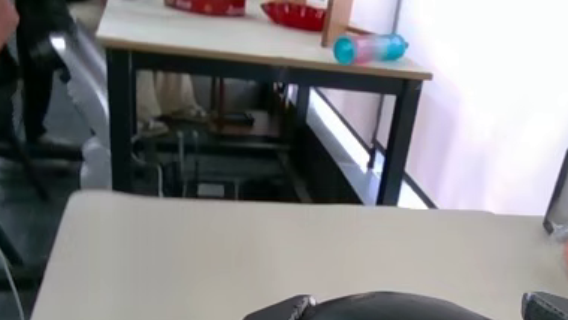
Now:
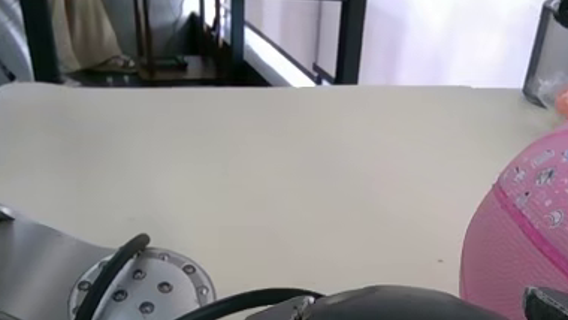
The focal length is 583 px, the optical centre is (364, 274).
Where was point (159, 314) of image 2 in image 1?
out of view
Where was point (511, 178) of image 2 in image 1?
out of view
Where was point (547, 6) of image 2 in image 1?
out of view
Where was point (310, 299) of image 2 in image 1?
on the gripper
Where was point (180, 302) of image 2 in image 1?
out of view
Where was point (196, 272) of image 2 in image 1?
out of view
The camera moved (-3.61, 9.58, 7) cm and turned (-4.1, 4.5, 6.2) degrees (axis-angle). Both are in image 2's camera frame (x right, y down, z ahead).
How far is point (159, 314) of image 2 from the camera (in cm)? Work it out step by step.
Same point in image 1: out of view, so can't triangulate
Estimated depth ≈ 22.5 cm
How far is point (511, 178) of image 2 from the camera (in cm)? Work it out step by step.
Same point in image 1: out of view, so can't triangulate
Estimated depth ≈ 26.1 cm
